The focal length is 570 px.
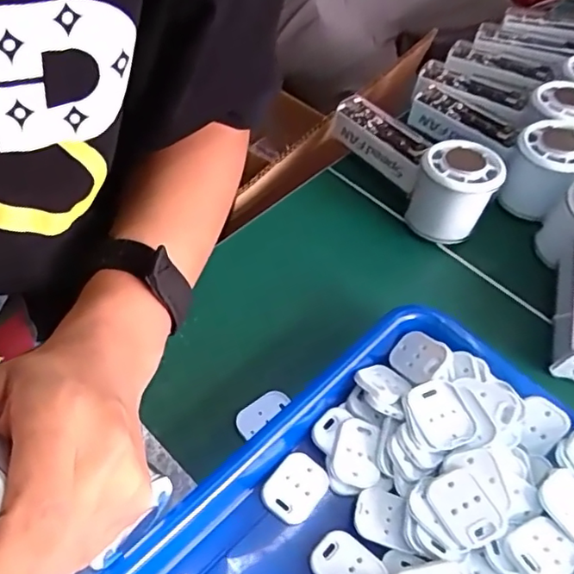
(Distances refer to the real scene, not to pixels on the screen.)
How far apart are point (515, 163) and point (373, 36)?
0.506 m

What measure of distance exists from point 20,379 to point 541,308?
38.2 centimetres

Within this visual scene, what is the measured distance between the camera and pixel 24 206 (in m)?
0.266

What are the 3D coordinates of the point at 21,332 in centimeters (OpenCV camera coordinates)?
(-17.0, 2.9, 33.5)

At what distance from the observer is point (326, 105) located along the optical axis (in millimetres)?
869

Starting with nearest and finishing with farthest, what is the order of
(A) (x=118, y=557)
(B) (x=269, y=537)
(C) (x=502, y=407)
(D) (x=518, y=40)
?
(A) (x=118, y=557) → (B) (x=269, y=537) → (C) (x=502, y=407) → (D) (x=518, y=40)

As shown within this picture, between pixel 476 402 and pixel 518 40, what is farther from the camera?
pixel 518 40

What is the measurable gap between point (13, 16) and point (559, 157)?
405mm

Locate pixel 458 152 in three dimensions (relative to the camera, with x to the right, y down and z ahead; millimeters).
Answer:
(124, -99, 471)

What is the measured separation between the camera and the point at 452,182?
441 mm

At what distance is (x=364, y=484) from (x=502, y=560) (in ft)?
0.256

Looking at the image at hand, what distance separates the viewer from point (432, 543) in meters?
0.313

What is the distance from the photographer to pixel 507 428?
1.134 feet

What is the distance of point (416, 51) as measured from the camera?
0.644m

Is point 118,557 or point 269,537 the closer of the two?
point 118,557

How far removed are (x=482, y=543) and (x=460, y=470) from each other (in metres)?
0.039

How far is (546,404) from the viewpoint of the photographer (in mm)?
365

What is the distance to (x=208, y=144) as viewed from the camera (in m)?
0.360

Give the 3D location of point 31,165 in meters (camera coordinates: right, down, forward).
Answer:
(-0.122, -0.057, 0.256)

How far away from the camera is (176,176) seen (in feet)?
1.087

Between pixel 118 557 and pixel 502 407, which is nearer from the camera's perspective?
pixel 118 557

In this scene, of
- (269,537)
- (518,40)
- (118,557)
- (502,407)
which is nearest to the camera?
(118,557)

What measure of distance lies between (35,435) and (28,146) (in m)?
0.140
